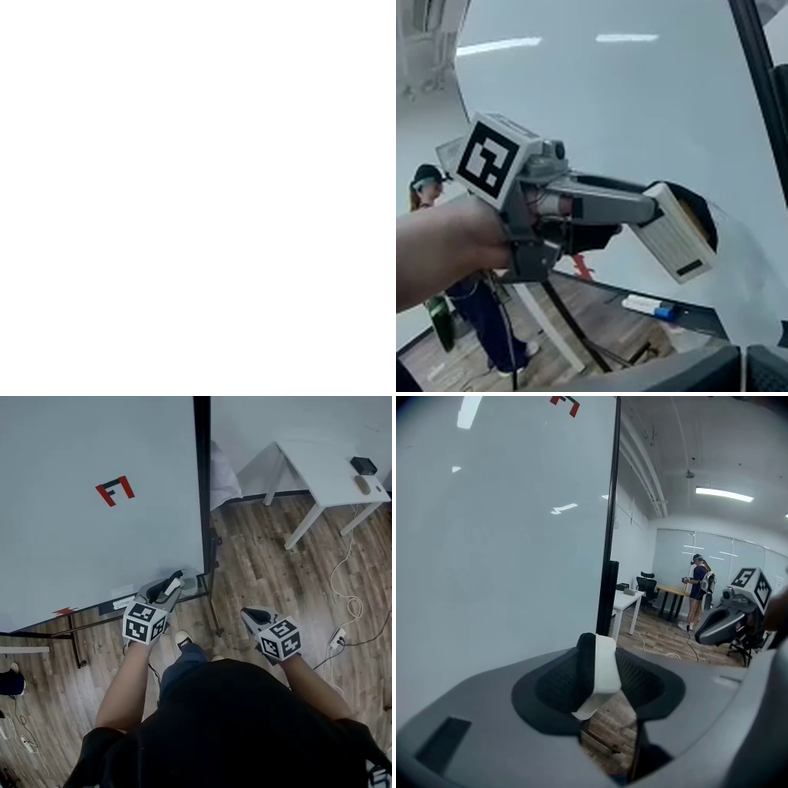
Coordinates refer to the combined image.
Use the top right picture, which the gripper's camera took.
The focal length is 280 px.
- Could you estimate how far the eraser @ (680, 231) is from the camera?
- About 27.0 centimeters
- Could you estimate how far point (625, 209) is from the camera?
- About 26.4 centimeters
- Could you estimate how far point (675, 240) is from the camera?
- About 27.5 centimeters
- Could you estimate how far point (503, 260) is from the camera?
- About 31.0 centimeters
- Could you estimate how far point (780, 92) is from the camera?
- About 18.8 centimeters
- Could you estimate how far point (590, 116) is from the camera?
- About 46.7 centimeters
